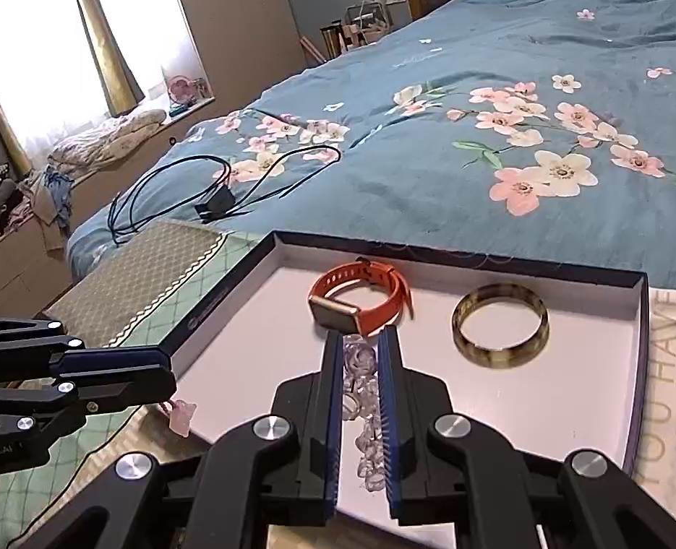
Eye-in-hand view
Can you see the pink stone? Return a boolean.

true

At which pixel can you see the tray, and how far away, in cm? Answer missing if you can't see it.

(640,385), 17.8 centimetres

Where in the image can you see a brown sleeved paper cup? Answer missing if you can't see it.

missing

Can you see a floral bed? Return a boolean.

true

